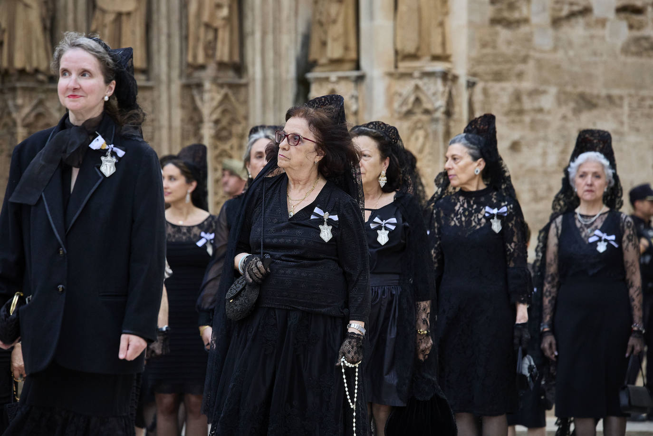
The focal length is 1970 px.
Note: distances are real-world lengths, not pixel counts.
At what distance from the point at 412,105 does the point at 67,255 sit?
12.1 m

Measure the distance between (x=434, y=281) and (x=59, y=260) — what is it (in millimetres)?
3943

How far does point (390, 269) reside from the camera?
1164cm

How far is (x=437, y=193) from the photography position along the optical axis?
539 inches

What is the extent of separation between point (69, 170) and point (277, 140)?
1233mm

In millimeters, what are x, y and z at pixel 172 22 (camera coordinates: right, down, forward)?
(-1588, -2014, 20359)

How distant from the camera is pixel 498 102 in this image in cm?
2255

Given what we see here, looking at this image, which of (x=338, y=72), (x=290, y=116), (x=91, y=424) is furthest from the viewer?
(x=338, y=72)

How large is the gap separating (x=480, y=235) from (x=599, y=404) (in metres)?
1.36

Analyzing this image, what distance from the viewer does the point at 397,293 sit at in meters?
11.5

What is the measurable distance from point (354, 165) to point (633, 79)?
48.9ft

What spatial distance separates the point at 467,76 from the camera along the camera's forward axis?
21.5 meters

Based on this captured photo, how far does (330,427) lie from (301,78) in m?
12.3

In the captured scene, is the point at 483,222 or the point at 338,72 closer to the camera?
the point at 483,222

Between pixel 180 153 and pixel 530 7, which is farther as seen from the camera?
pixel 530 7

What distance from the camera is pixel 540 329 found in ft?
44.8

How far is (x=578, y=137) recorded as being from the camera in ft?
46.9

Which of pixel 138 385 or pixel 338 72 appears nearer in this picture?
pixel 138 385

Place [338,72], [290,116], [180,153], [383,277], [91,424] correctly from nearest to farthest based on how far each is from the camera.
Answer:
[91,424], [290,116], [383,277], [180,153], [338,72]

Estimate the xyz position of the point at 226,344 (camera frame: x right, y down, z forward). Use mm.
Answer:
(-451, 569, 8891)

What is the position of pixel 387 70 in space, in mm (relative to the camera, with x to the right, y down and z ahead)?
(606, -1472, 19734)

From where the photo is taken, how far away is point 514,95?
74.3 feet

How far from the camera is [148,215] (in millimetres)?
8047
